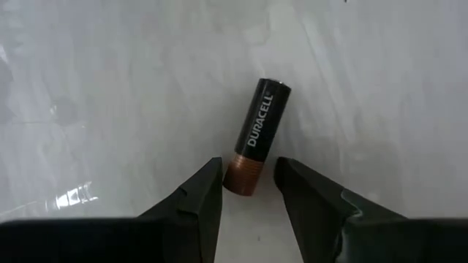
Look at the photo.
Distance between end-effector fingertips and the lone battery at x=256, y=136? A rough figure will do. Approx. 1 in
